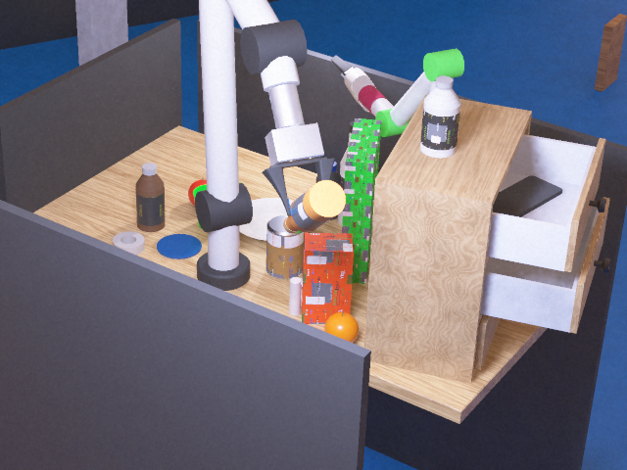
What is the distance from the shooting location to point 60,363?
96.94 inches

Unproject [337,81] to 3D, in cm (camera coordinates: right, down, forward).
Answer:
(5.4, -34.2, 320.3)

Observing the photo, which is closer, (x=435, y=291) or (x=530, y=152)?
(x=435, y=291)

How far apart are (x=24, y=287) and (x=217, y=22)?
584mm

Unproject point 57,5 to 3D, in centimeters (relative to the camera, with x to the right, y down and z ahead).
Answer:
(-100.8, -90.3, 565.0)

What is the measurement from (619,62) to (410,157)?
3.240m

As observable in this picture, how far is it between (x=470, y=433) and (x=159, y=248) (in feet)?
3.178

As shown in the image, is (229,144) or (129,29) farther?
(129,29)

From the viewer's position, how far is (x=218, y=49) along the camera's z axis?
2589 millimetres

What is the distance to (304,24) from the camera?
593.2cm

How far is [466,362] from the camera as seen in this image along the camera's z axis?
8.401 feet

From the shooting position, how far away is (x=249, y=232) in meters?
2.975

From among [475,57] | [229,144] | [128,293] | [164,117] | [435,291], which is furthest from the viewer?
[475,57]

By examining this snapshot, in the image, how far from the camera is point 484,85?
549.7 cm

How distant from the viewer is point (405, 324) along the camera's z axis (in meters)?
2.562

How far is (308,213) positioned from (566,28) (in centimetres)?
392.5

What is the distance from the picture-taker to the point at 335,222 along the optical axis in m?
3.043
